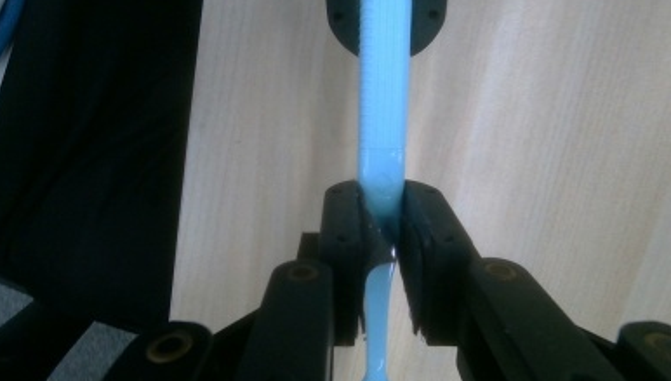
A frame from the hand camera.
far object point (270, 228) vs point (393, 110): point (270, 228)
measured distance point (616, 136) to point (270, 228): 14.2cm
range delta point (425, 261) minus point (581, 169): -7.3cm
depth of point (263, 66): 14.8cm
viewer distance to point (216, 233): 16.5cm
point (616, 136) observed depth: 14.1cm
